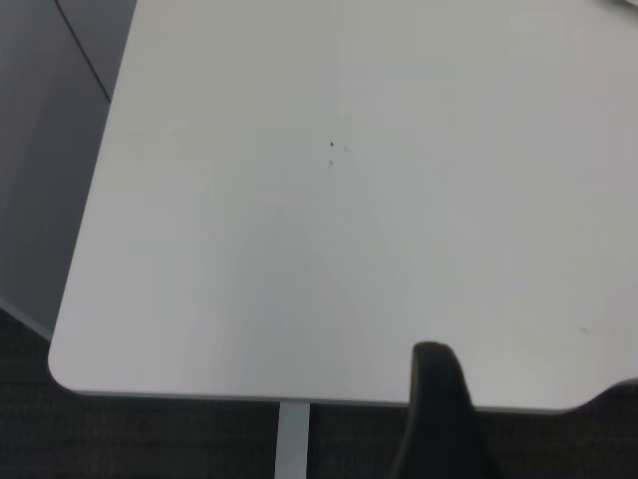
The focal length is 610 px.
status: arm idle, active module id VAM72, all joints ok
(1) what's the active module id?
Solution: VAM72
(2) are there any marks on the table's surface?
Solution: yes, there are a few small dark specks on it.
(3) I want the one farther from the camera, the spot at <322, 245> or the white leg at <292, 438>.
Solution: the white leg at <292, 438>
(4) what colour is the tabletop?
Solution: the tabletop is white.
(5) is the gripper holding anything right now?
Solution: no, the gripper doesn't appear to be holding anything.
